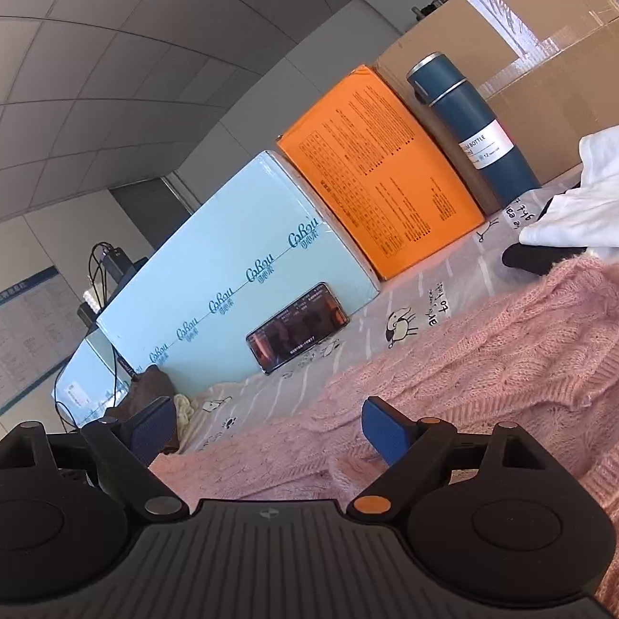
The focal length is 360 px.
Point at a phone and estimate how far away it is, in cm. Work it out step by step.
Location: (316, 314)
Edge pixels: (282, 309), (308, 348)
Size in the image = √((308 - 282)² + (348 - 309)²) = 47 px
Actual size ≈ 7.0 cm
Distance = focal length × actual size / size in the image = 360 × 7.0 / 47 = 53.6 cm
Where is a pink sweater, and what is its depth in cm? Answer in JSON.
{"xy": [563, 357], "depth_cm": 13.2}
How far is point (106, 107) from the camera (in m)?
2.250
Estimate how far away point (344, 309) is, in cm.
51.5
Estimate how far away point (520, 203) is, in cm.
30.5
